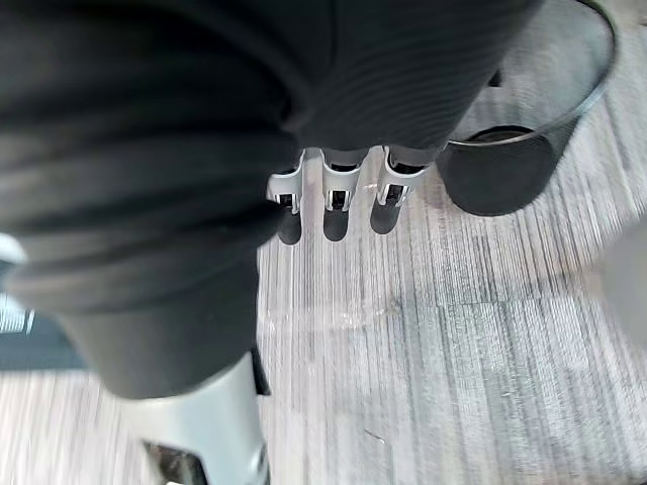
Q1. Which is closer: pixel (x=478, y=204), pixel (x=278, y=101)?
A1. pixel (x=278, y=101)

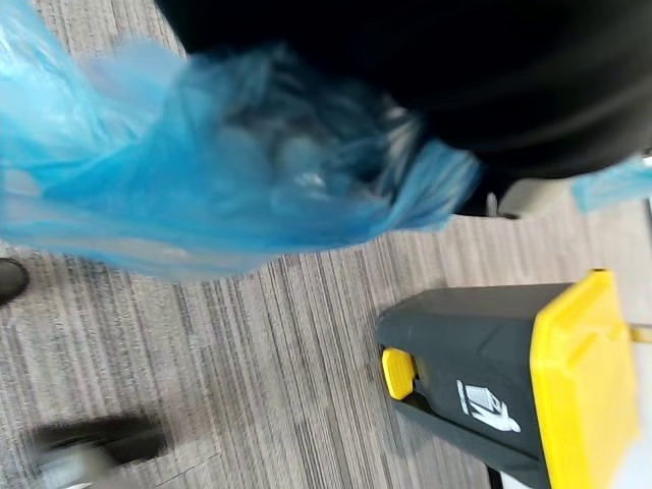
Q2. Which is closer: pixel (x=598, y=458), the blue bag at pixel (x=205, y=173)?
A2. the blue bag at pixel (x=205, y=173)

